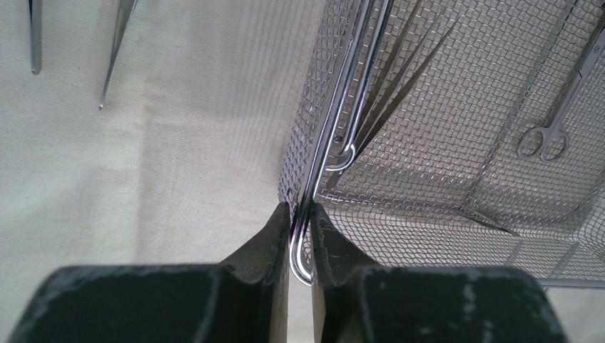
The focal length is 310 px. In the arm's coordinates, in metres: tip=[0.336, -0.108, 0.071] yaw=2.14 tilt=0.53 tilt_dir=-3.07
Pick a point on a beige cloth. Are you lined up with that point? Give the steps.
Beige cloth: pixel (139, 180)
Going straight down, the gripper lands at: (281, 171)
Offset right in the picture ≈ -0.083 m
Offset up in the picture ≈ 0.001 m
Picture right, in the arm's axes = (cos(yaw), sin(yaw)) = (cos(2.14), sin(2.14)) = (-0.539, 0.842)
Picture up, in the arm's axes = (-sin(yaw), cos(yaw)) = (-0.842, -0.539)
Move = offset right × picture right + offset up × picture up = -0.083 × (-0.539, 0.842) + 0.001 × (-0.842, -0.539) = (0.044, -0.070) m
New position = tip + move = (0.336, -0.108) + (0.044, -0.070) = (0.380, -0.178) m
Length of the move = √(0.044² + (-0.070)²) = 0.083 m
Lined up (within 0.02 m)? 0.083 ≥ 0.02, so no
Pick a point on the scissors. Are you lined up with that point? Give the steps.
Scissors: pixel (551, 133)
Going straight down, the gripper lands at: (281, 171)
Offset right in the picture ≈ 0.235 m
Offset up in the picture ≈ 0.002 m
Picture right, in the arm's axes = (cos(yaw), sin(yaw)) = (cos(2.14), sin(2.14)) = (-0.539, 0.842)
Picture up, in the arm's axes = (-sin(yaw), cos(yaw)) = (-0.842, -0.539)
Move = offset right × picture right + offset up × picture up = 0.235 × (-0.539, 0.842) + 0.002 × (-0.842, -0.539) = (-0.128, 0.197) m
New position = tip + move = (0.336, -0.108) + (-0.128, 0.197) = (0.208, 0.089) m
Length of the move = √((-0.128)² + 0.197²) = 0.235 m
Lined up (within 0.02 m)? 0.235 ≥ 0.02, so no
